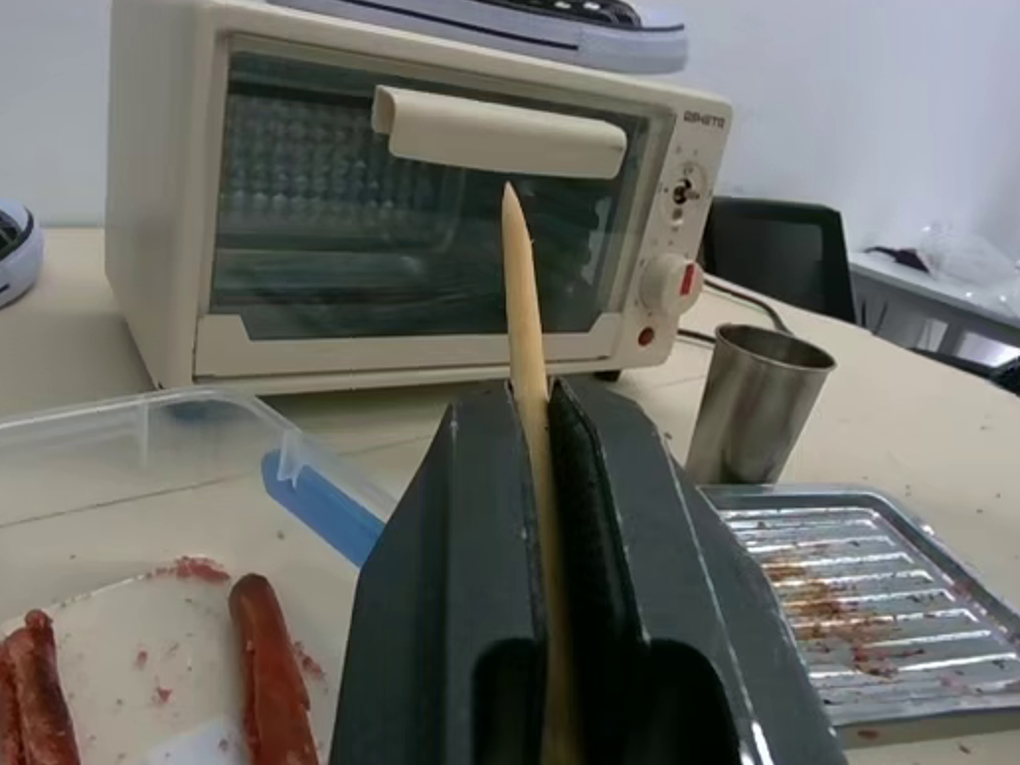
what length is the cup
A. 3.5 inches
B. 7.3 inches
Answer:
A.
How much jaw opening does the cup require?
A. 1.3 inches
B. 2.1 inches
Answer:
B.
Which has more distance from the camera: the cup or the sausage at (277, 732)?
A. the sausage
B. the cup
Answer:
B.
